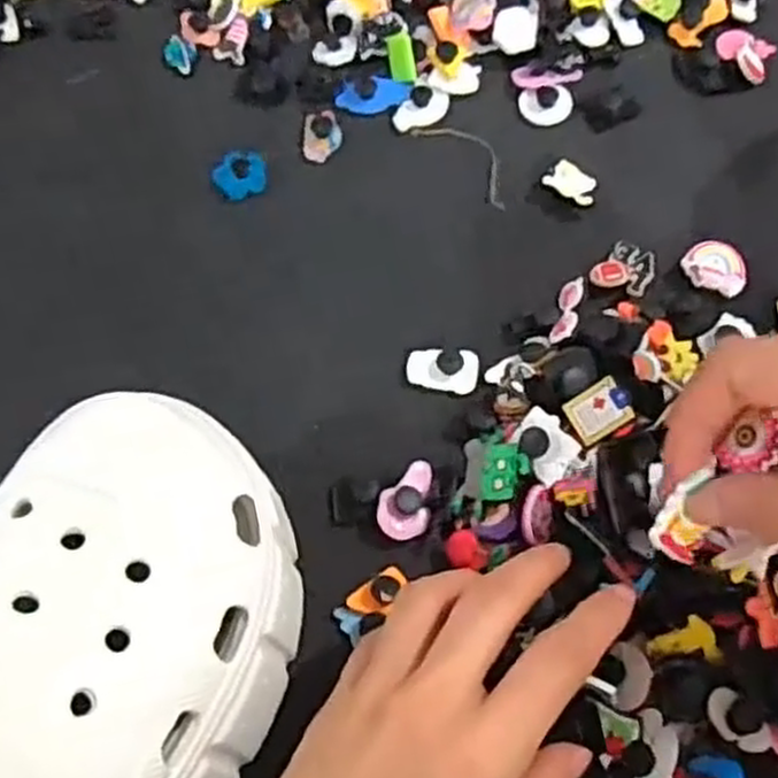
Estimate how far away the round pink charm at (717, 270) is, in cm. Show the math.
Endpoints: (679, 268), (747, 268)
Actual size ≈ 3.1 cm
Size in pixels = 747 − 679 = 68 px
Focal length ≈ 880 px
Depth = focal length × actual size ÷ size in pixels = 880 × 3.1 ÷ 68 = 40.1 cm
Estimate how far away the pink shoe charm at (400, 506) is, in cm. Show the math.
Endpoints: (412, 462), (412, 541)
Actual size ≈ 3.2 cm
Size in pixels = 541 − 462 = 79 px
Depth = focal length × actual size ÷ size in pixels = 880 × 3.2 ÷ 79 = 35.6 cm
